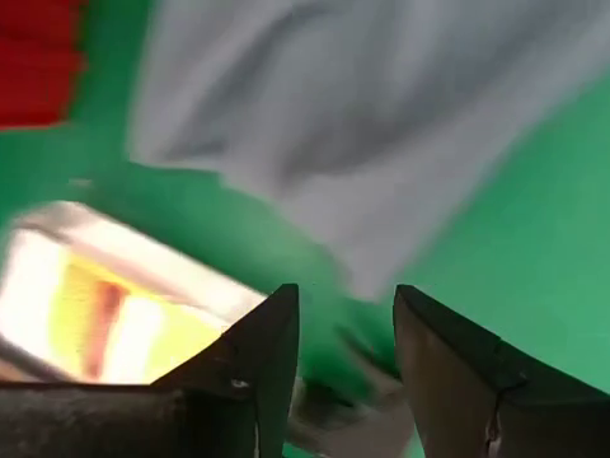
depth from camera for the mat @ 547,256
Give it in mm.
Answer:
185
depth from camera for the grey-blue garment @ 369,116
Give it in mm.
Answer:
188
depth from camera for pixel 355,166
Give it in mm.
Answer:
195
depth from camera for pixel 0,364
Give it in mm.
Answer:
270
